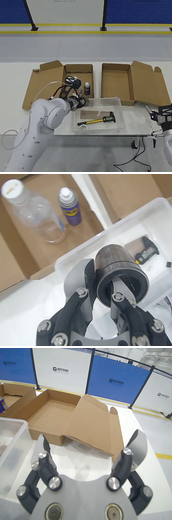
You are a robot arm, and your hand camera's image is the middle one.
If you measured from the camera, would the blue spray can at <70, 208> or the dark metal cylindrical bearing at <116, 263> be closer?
It's the dark metal cylindrical bearing.
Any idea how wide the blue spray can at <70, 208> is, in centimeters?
About 4.0 centimeters, judging by the image.
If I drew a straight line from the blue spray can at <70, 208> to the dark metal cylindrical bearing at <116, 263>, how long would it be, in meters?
approx 0.191 meters
